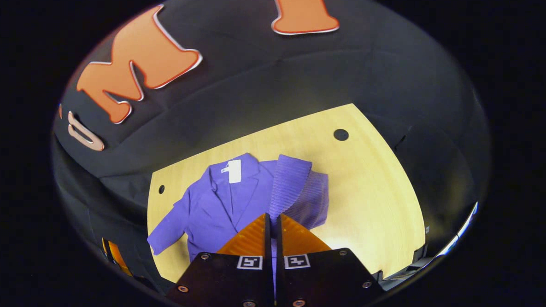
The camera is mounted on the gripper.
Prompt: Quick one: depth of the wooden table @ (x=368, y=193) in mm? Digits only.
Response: 341

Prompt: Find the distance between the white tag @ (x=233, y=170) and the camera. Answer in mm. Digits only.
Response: 495

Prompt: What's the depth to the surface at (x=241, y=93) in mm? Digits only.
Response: 357

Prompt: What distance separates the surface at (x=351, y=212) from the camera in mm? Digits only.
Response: 327

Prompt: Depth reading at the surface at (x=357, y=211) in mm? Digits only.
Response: 324

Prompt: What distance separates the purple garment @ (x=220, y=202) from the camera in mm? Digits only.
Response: 429

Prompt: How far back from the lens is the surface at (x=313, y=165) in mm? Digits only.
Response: 445

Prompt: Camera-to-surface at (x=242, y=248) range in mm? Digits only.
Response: 80

